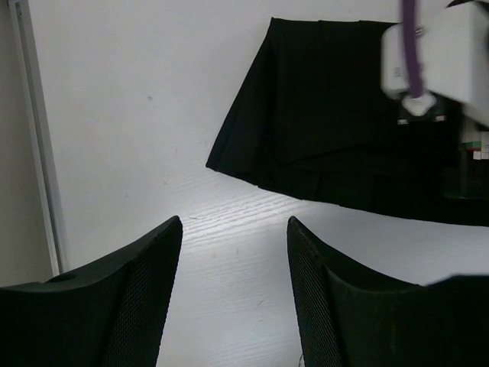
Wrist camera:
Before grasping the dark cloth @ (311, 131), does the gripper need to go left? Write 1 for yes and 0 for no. 0
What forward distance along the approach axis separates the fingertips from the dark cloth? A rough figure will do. 7in
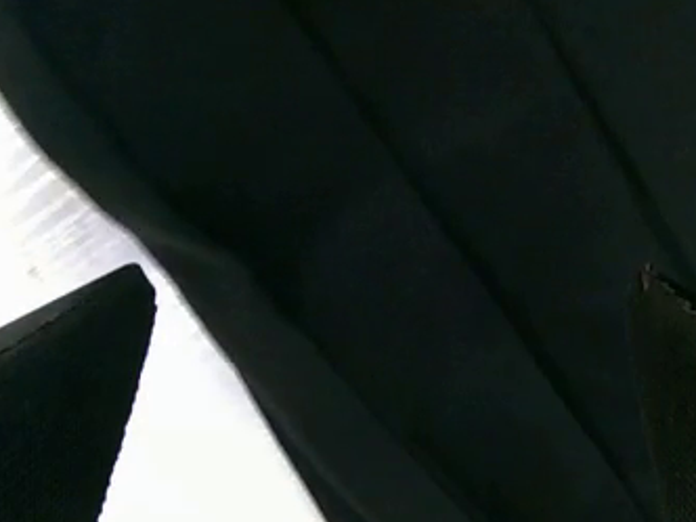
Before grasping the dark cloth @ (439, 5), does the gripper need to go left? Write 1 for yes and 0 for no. 0
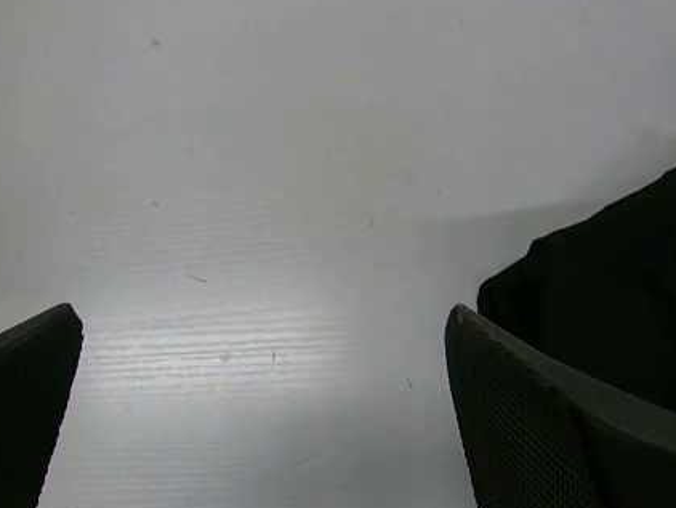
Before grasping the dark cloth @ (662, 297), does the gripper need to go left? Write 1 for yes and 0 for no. 0
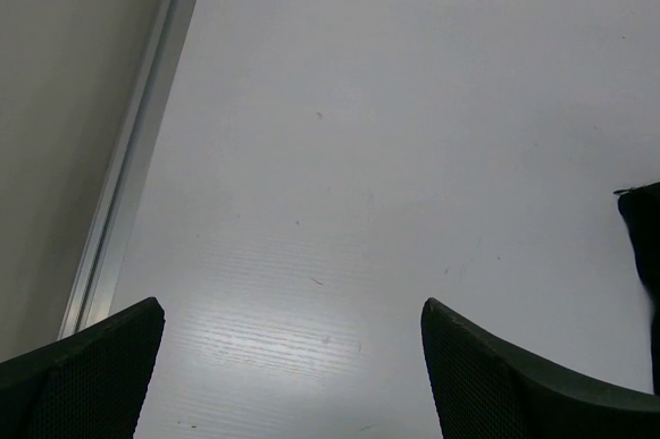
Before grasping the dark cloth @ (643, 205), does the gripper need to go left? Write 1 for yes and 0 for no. 0
